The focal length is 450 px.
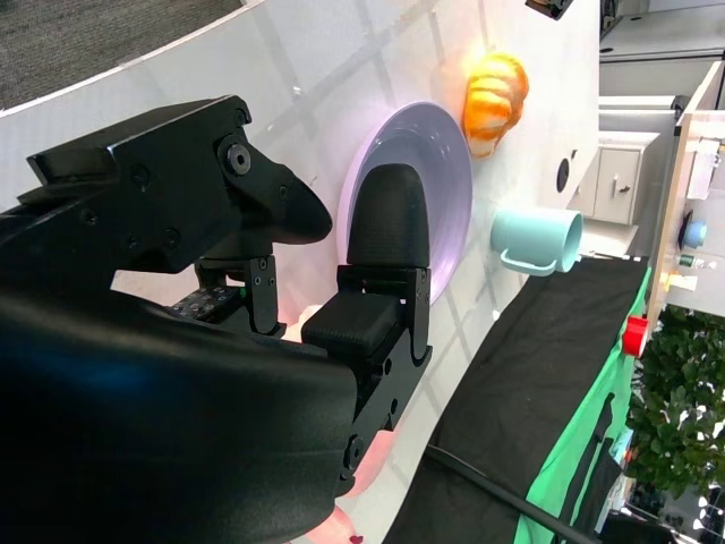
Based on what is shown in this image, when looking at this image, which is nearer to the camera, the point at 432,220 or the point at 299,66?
the point at 299,66

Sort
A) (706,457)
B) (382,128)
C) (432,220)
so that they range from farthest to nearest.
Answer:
(706,457) > (432,220) > (382,128)

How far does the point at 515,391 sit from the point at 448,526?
311mm

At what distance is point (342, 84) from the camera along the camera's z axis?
332mm

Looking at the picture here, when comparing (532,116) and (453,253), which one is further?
(532,116)

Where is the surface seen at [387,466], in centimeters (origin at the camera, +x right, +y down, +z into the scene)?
(2.6, 22.3, 52.1)

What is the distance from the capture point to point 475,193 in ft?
1.767

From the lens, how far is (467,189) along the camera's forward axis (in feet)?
1.570

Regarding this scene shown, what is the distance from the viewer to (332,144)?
1.106ft

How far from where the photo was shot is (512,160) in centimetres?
60.1

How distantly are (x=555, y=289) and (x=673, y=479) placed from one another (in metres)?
3.075

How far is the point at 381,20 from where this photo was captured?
0.349 meters

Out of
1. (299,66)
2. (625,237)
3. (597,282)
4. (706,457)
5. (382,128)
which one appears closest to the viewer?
(299,66)

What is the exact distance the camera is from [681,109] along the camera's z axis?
1566 mm

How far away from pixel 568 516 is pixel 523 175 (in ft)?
2.484

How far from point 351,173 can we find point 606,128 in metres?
1.776

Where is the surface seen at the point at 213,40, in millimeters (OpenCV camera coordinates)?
(-84, -130, 244)

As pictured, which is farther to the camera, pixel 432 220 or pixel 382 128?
pixel 432 220

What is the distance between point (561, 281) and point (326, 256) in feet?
2.894

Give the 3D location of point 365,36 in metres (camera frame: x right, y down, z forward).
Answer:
(0.000, -0.182, 0.340)

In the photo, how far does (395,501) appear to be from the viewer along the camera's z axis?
1.831 ft

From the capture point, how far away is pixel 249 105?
0.271 m

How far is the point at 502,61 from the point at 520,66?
21 mm
